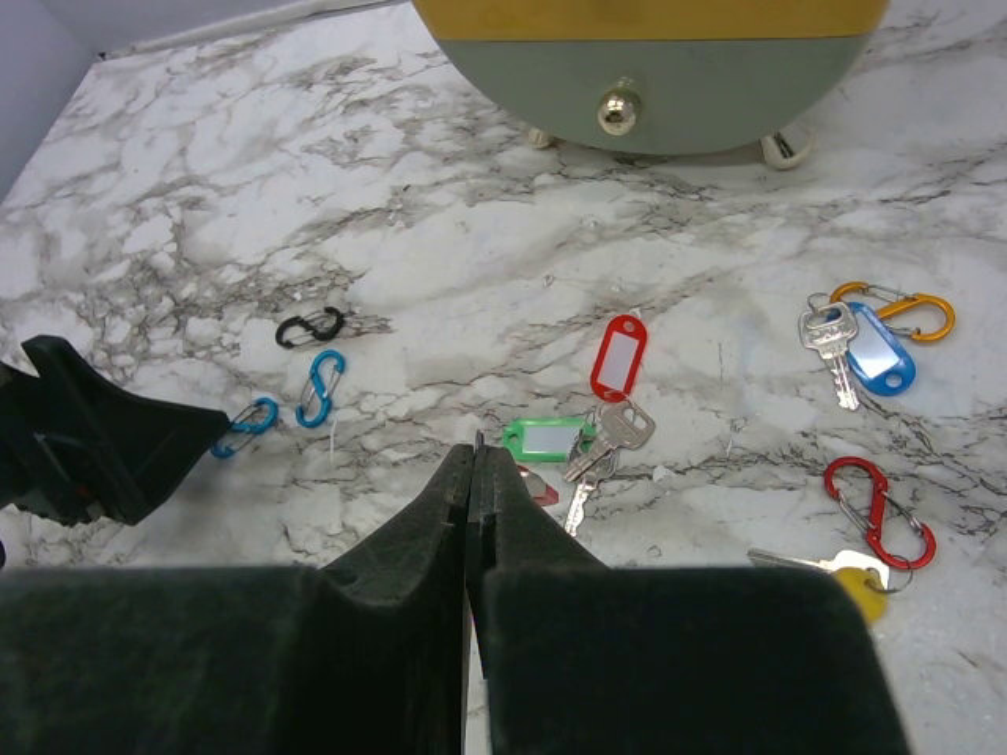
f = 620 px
Tell me whether the red tag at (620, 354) needs to go down or up in the image to reach the red carabiner. Down.
Please say whether the red carabiner appears left or right of the red tag in the photo. Right.
Judging by the image, which way, down or up, should the red carabiner go to reach the orange clip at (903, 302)? Up.
Look at the red tag: is the orange clip to its left or its right in the photo? Right.
From this view, does the red tag appear wider than 0.4 in? Yes.
